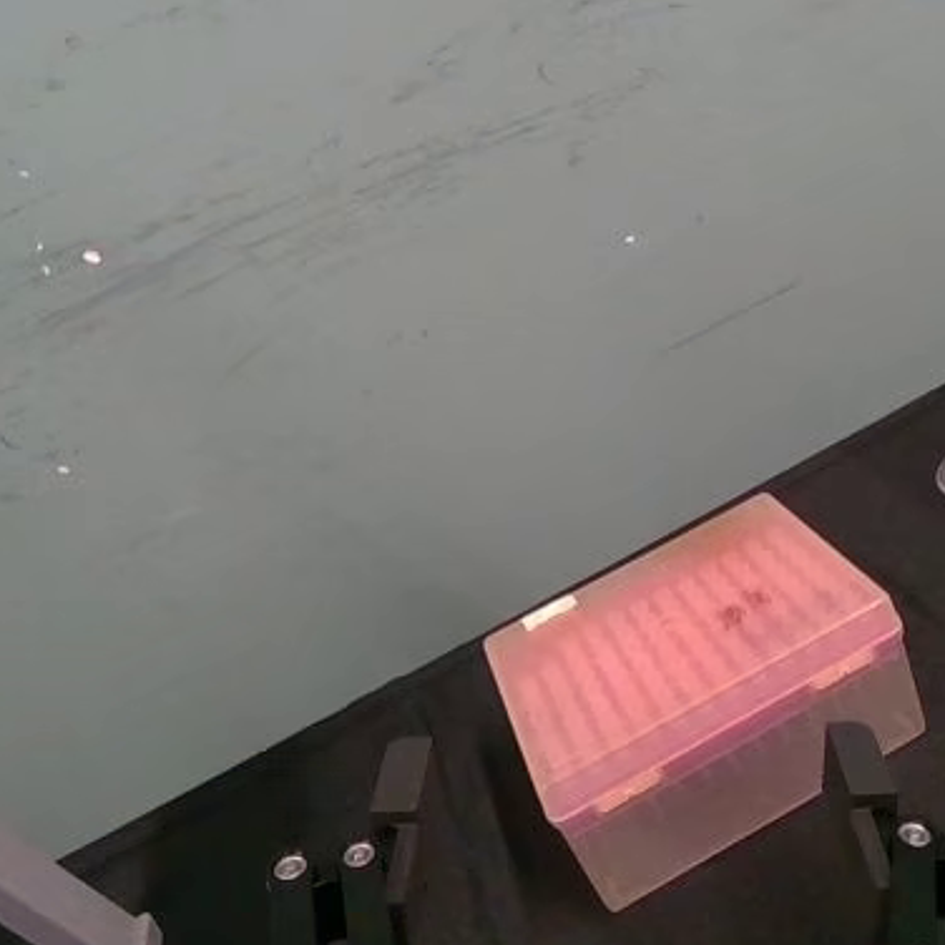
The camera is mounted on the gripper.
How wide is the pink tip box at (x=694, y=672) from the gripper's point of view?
Best guess: 11.7 centimeters.

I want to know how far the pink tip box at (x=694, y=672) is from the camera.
Its depth is about 30.1 centimeters.

